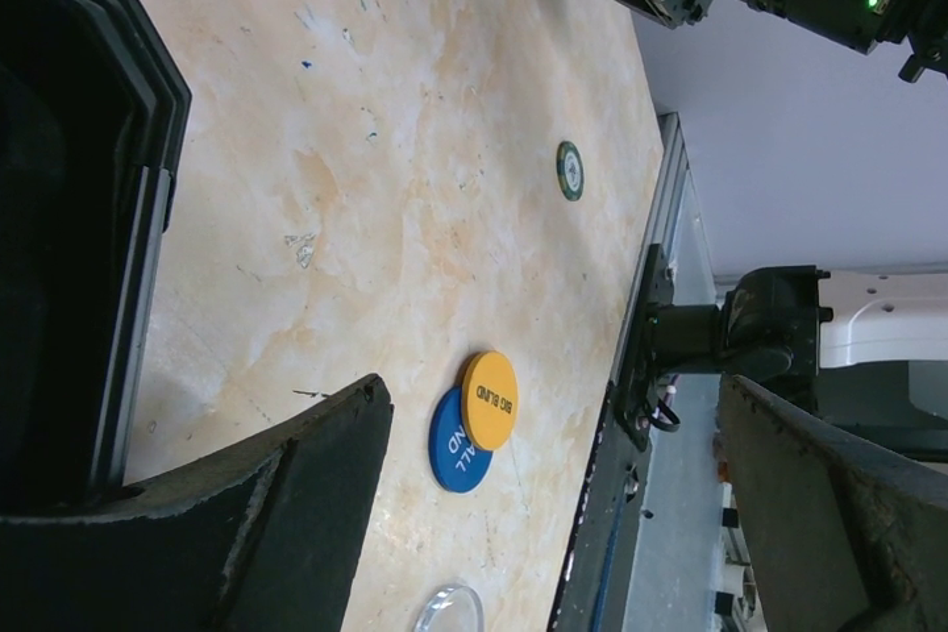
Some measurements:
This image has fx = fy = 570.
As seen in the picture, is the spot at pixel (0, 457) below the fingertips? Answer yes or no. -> yes
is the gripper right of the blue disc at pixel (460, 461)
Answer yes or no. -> yes
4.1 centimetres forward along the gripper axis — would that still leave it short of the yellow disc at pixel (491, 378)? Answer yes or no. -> yes
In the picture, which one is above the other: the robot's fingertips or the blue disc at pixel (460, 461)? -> the robot's fingertips
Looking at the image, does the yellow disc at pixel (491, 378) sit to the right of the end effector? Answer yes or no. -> no
